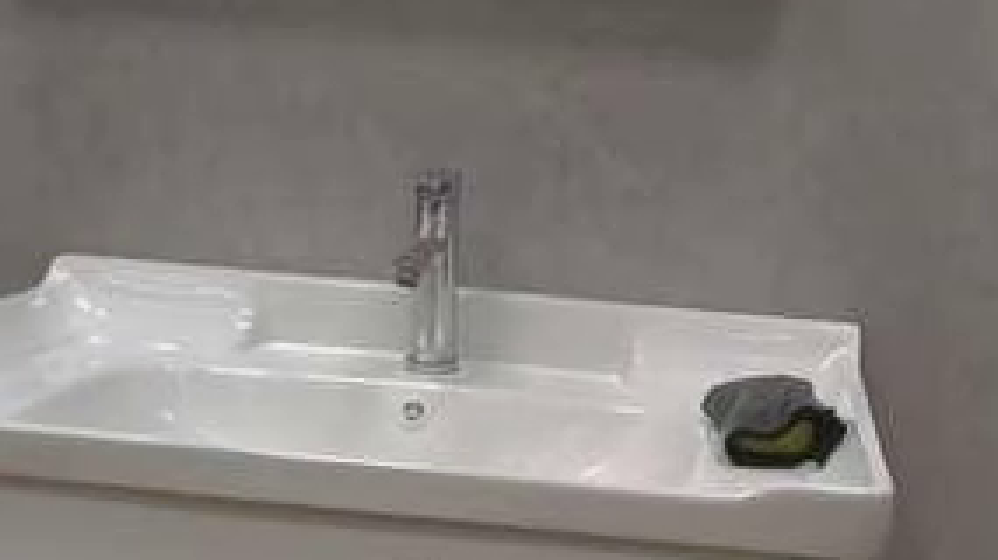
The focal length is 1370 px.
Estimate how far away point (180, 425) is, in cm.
120.7
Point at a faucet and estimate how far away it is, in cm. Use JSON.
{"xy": [432, 260], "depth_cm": 124.0}
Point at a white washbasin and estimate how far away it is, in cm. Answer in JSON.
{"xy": [145, 376], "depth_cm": 121.0}
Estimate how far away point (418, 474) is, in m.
0.879
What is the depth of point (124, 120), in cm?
133.2
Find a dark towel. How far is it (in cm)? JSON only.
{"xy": [775, 421], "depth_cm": 104.0}
